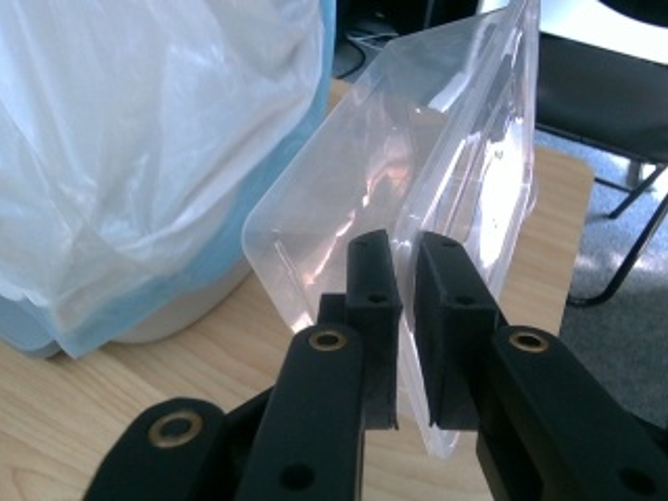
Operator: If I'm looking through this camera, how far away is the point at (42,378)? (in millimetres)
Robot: Somewhere near 282 mm.
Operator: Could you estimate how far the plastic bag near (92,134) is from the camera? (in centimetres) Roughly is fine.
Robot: Around 16 cm.
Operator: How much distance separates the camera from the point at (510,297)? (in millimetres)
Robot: It's roughly 333 mm from the lens.
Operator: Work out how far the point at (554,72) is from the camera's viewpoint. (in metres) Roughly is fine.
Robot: It's about 0.94 m away.
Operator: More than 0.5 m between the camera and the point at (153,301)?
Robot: no
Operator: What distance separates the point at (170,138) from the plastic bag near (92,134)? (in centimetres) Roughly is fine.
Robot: My estimate is 3 cm.
